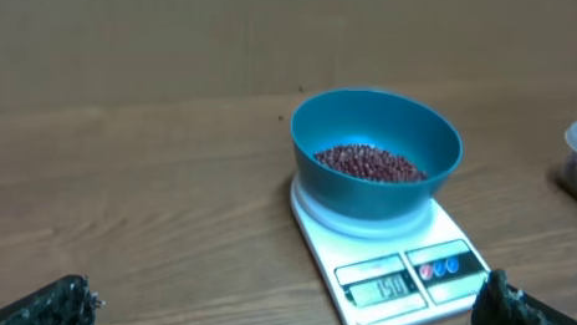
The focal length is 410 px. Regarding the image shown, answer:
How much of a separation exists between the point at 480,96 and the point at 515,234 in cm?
34.5

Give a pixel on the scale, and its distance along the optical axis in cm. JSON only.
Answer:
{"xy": [396, 287], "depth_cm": 35.6}

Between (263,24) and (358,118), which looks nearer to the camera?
(358,118)

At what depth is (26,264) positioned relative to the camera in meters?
0.371

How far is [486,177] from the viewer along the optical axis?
0.519m

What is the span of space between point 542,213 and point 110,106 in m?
0.600

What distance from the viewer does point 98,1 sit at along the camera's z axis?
522 millimetres

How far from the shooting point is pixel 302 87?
683mm

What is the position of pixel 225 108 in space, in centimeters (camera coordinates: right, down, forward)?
(-9.6, -8.2, 61.9)

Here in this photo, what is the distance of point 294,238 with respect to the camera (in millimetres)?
416

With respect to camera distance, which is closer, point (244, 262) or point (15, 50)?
point (244, 262)

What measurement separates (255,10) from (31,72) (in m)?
0.323

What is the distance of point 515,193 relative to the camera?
497mm

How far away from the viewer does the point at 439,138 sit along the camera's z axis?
42.8 cm

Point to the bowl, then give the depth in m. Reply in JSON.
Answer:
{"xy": [374, 145], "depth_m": 0.478}

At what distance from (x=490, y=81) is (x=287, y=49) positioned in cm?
40.6

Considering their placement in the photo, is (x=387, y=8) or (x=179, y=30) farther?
(x=387, y=8)

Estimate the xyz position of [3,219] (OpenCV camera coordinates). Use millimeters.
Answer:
(-293, 59, 413)

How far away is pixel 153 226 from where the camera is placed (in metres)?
0.419
